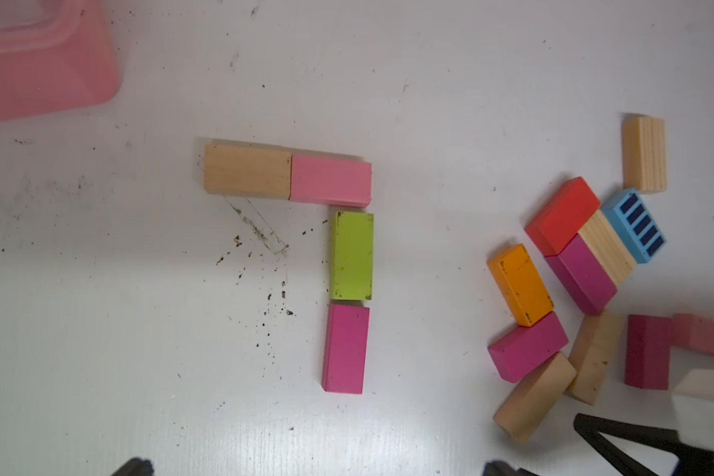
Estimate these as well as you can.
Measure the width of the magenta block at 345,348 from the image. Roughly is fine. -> around 0.03 meters
